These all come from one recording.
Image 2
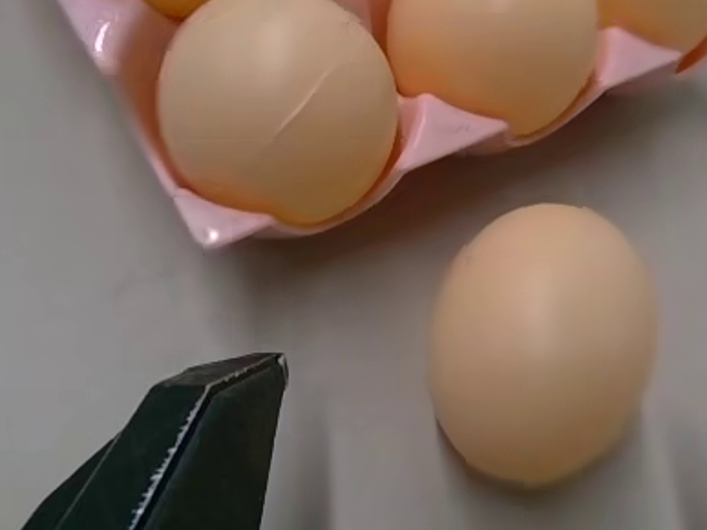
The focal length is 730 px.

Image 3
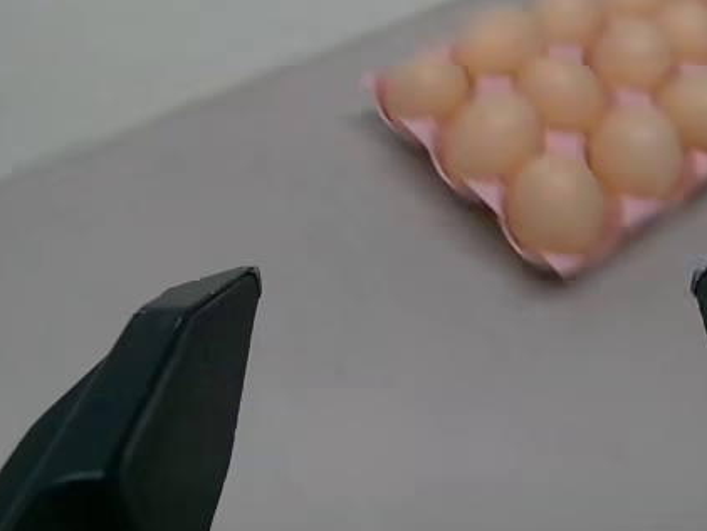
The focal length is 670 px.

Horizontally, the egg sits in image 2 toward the right.
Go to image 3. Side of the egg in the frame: right.
